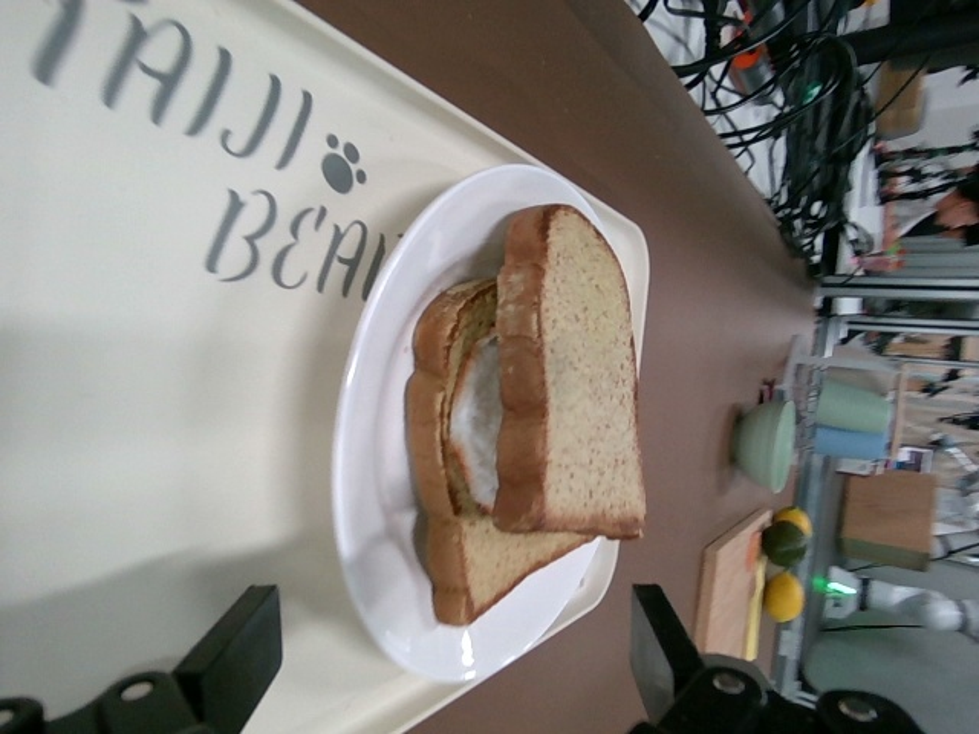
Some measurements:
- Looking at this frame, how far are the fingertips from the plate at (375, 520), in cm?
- ~5.9 centimeters
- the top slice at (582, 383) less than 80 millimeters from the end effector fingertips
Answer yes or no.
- no
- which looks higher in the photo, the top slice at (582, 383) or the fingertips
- the top slice at (582, 383)
